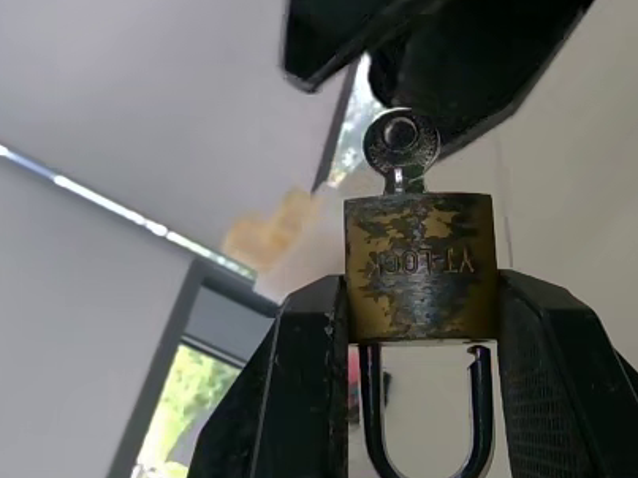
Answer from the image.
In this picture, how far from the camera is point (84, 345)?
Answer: 0.731 m
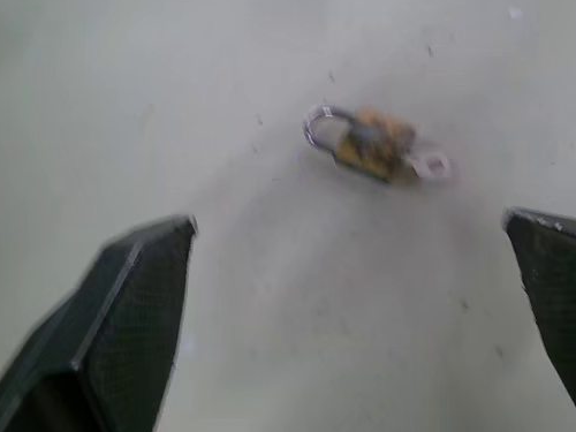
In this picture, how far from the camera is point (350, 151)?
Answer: 0.150 m
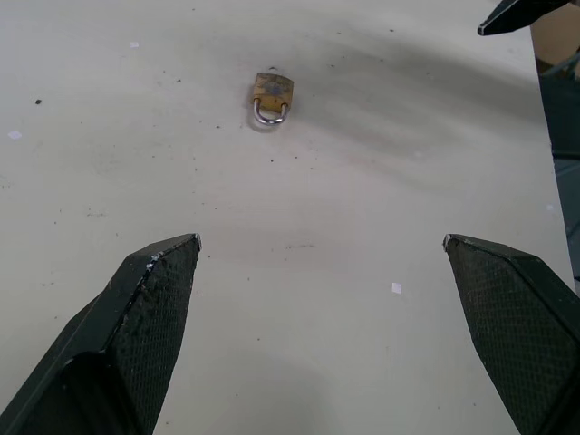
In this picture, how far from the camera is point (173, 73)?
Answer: 0.208 m
